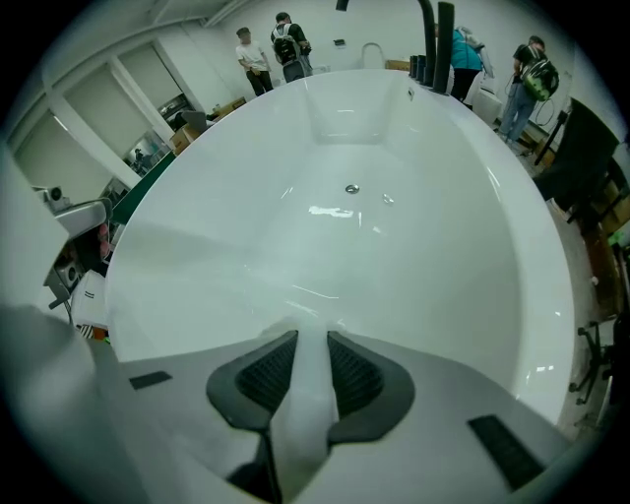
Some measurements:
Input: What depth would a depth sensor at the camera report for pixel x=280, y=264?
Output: 589 mm.
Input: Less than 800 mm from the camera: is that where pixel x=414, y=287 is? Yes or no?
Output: Yes.
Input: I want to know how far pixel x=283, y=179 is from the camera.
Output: Maybe 765 mm.
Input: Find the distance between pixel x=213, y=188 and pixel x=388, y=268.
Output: ~691 mm
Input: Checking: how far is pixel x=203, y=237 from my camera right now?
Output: 459 mm from the camera.
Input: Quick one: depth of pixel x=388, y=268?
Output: 486 mm or so.
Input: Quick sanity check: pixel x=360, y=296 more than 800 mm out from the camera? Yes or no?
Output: No.
